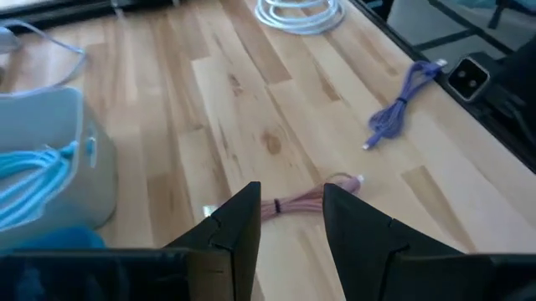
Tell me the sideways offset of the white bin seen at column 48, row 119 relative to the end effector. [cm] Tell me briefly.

26.9 centimeters to the left, approximately.

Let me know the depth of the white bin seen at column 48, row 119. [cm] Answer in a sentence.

The white bin seen at column 48, row 119 sits about 31.4 centimeters away.

